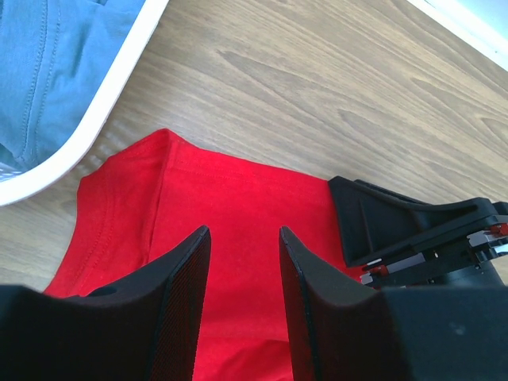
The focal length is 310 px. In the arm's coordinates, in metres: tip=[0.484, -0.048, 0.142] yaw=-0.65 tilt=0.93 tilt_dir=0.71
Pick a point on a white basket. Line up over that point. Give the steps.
White basket: at (18, 186)
Spot straight below the gripper: (210, 219)
Error right in the picture ≈ -0.109 m
Error up in the picture ≈ 0.024 m
Picture right, in the arm's axes = (cos(yaw), sin(yaw)) = (cos(-0.65), sin(-0.65)) = (0.796, -0.605)
Picture up, in the arm's axes = (-sin(yaw), cos(yaw)) = (0.605, 0.796)
Move = error right × picture right + error up × picture up = -0.109 × (0.796, -0.605) + 0.024 × (0.605, 0.796) = (-0.072, 0.085) m
Goal = tip + move = (0.484, -0.048) + (-0.072, 0.085) = (0.412, 0.037) m
Length of the move = √((-0.072)² + 0.085²) = 0.111 m
Lined up already (within 0.02 m)? 0.111 ≥ 0.02, so no
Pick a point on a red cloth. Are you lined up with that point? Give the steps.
Red cloth: at (164, 186)
Spot straight below the gripper: (210, 219)
Error right in the picture ≈ -0.038 m
Error up in the picture ≈ 0.027 m
Picture right, in the arm's axes = (cos(yaw), sin(yaw)) = (cos(-0.65), sin(-0.65)) = (0.796, -0.605)
Picture up, in the arm's axes = (-sin(yaw), cos(yaw)) = (0.605, 0.796)
Move = error right × picture right + error up × picture up = -0.038 × (0.796, -0.605) + 0.027 × (0.605, 0.796) = (-0.014, 0.044) m
Goal = tip + move = (0.484, -0.048) + (-0.014, 0.044) = (0.470, -0.004) m
Length of the move = √((-0.014)² + 0.044²) = 0.046 m
Lined up (within 0.02 m)? 0.046 ≥ 0.02, so no
